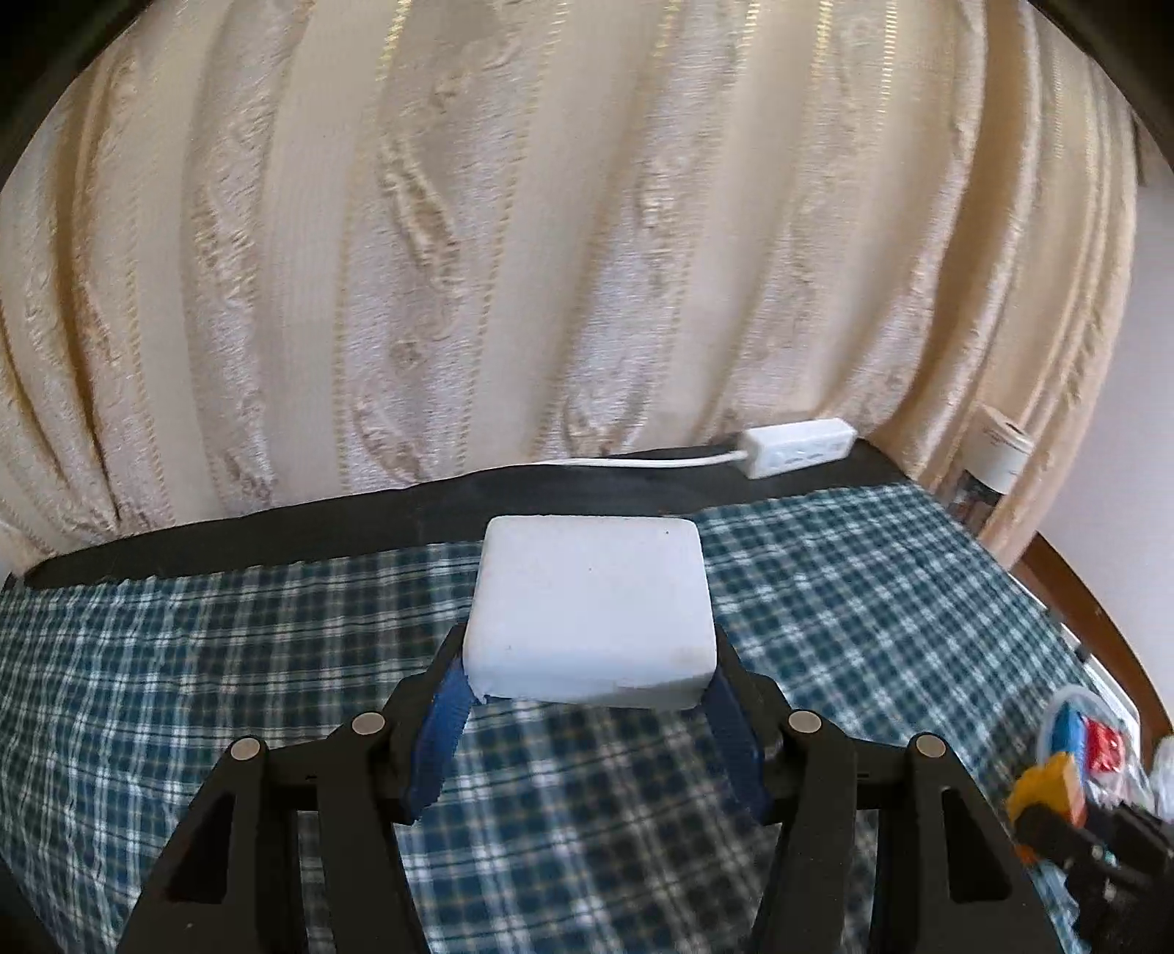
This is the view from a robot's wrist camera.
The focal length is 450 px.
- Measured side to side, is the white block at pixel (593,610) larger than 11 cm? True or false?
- False
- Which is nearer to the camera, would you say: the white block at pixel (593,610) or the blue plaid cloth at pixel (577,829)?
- The white block
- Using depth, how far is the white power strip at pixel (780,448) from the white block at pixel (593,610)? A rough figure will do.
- 39 cm
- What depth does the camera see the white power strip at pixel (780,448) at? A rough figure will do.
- 43 cm
